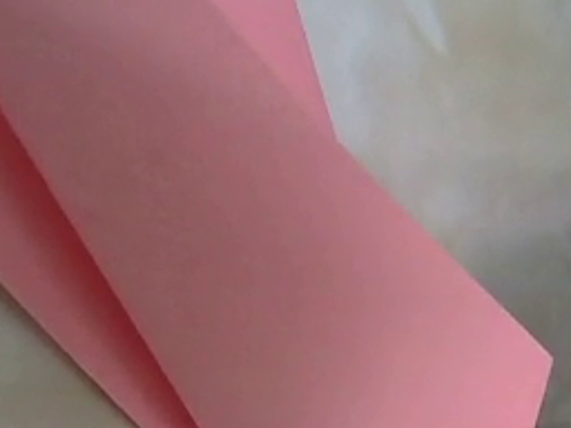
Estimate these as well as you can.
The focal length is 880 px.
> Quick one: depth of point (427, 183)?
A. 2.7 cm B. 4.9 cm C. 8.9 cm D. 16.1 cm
D
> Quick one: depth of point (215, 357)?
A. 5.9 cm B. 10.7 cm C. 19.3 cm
B
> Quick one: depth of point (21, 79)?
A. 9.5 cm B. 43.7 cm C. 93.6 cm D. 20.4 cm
A
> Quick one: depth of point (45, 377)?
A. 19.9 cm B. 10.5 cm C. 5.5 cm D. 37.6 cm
B
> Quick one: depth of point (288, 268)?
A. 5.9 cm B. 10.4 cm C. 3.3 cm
B
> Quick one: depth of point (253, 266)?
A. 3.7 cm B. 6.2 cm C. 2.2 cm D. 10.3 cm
D
